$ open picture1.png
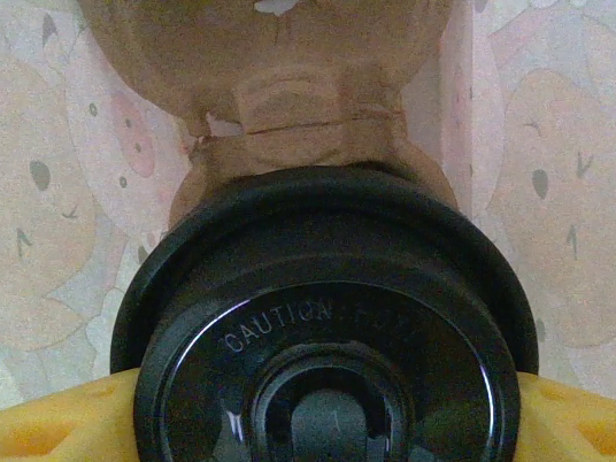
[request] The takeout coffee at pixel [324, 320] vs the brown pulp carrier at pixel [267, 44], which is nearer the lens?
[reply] the takeout coffee
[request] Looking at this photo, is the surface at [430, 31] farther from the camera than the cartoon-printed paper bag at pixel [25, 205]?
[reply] yes
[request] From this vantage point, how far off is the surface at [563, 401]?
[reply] 0.075 m
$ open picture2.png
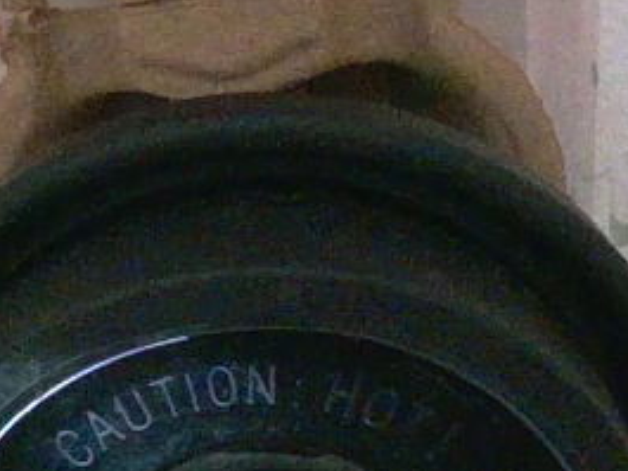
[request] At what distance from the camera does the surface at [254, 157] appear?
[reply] 0.076 m
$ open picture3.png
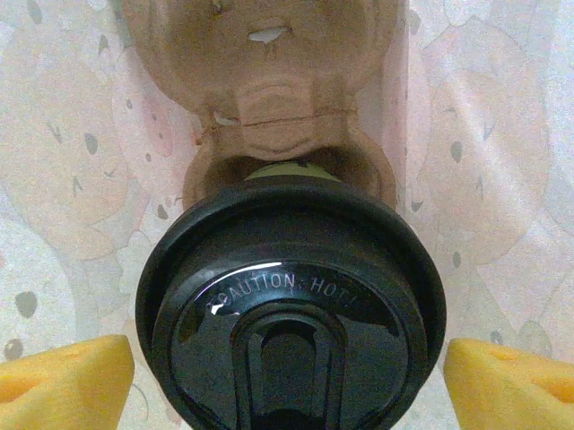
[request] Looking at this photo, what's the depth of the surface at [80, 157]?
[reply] 0.107 m
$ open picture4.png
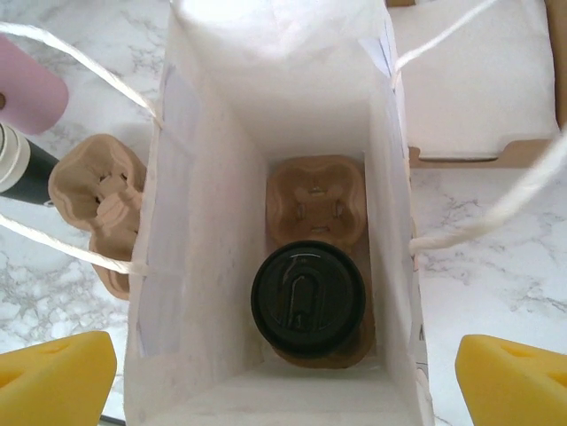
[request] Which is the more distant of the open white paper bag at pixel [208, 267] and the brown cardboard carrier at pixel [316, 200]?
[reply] the brown cardboard carrier
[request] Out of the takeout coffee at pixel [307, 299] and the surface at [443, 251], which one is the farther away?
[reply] the surface at [443, 251]
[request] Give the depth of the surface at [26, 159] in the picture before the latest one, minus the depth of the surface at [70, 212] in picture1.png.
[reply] -0.030 m
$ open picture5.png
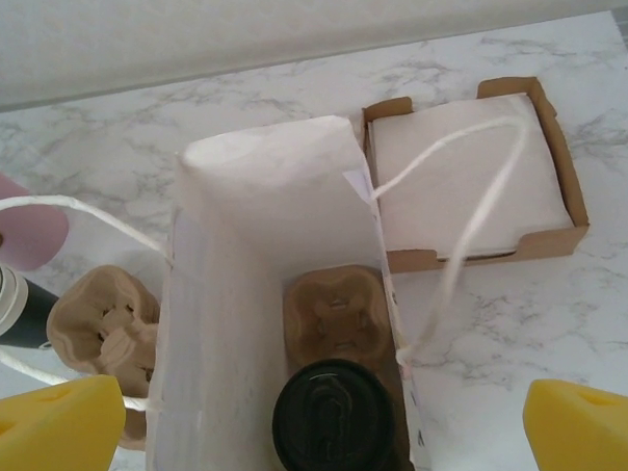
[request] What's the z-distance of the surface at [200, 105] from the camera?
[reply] 0.673 m
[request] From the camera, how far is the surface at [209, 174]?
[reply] 0.266 m
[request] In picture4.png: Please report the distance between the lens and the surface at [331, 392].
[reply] 0.202 m
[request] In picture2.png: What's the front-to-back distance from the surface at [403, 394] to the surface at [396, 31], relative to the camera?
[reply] 0.073 m
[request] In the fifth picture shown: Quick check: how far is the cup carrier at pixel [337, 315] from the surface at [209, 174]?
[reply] 0.238 m
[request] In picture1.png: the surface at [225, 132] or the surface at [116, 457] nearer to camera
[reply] the surface at [116, 457]
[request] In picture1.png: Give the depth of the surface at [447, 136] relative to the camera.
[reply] 0.174 m
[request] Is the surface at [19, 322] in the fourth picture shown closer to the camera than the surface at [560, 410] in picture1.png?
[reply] no
